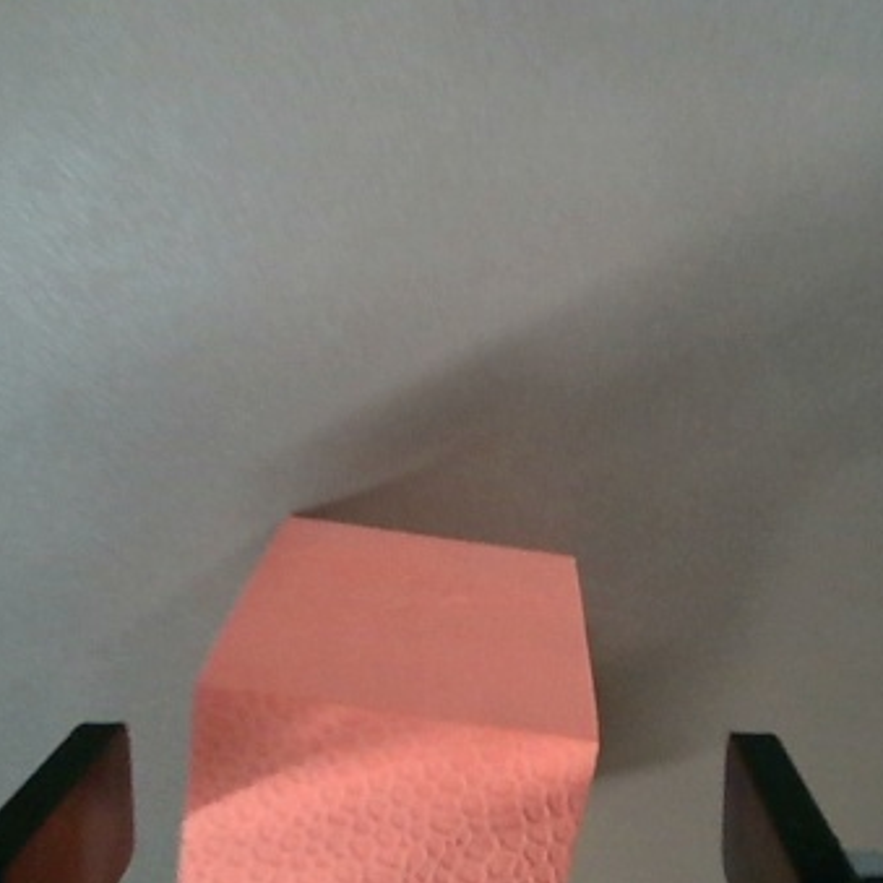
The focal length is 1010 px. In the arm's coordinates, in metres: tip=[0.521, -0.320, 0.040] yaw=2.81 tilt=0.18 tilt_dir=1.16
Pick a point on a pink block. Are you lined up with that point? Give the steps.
Pink block: pixel (399, 738)
Where the gripper would land: (429, 781)
Offset right in the picture ≈ -0.003 m
Offset up in the picture ≈ 0.018 m
Picture right, in the arm's axes = (cos(yaw), sin(yaw)) = (cos(2.81), sin(2.81)) = (-0.946, 0.326)
Picture up, in the arm's axes = (-sin(yaw), cos(yaw)) = (-0.326, -0.946)
Move = offset right × picture right + offset up × picture up = -0.003 × (-0.946, 0.326) + 0.018 × (-0.326, -0.946) = (-0.003, -0.018) m
Goal = tip + move = (0.521, -0.320) + (-0.003, -0.018) = (0.518, -0.338) m
Length of the move = √((-0.003)² + (-0.018)²) = 0.018 m
Lined up (within 0.02 m)? 0.018 < 0.02, so yes
